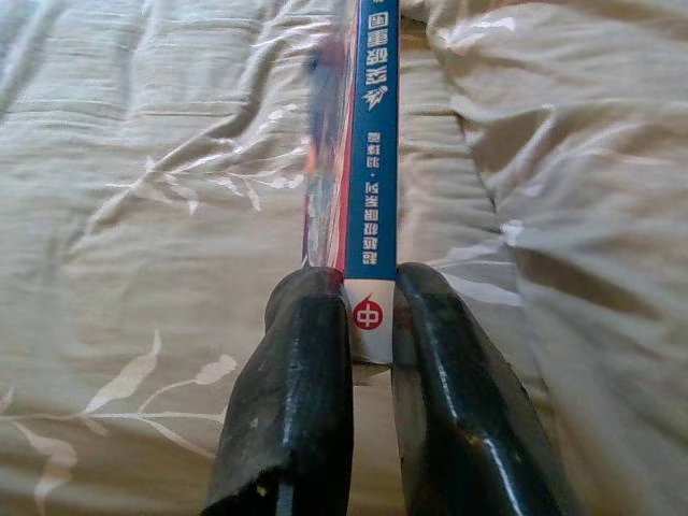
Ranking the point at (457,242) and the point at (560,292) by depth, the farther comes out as the point at (457,242).
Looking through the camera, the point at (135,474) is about 29.8 centimeters away.
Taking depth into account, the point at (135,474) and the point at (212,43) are 45.6 centimeters apart.
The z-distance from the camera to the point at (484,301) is 32.9 centimeters.
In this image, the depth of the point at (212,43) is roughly 51.1 centimeters.
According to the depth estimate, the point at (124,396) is 30.8 centimeters from the camera.
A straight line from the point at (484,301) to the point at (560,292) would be 6.4 centimeters long.
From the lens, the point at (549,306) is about 28.2 centimeters away.
